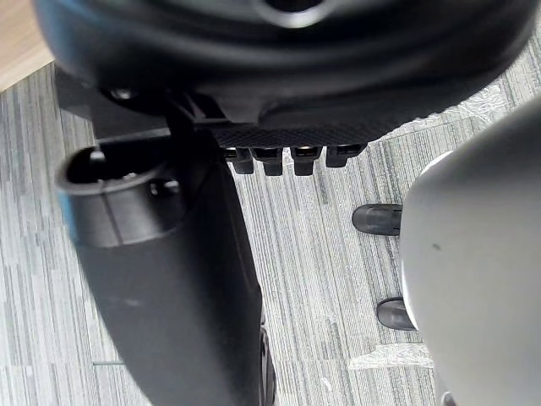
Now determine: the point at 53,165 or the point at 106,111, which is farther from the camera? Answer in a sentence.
The point at 53,165 is the more distant one.
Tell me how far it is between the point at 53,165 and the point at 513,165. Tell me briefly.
116.6 cm
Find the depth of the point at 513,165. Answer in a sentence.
I'd say 9.0 cm.
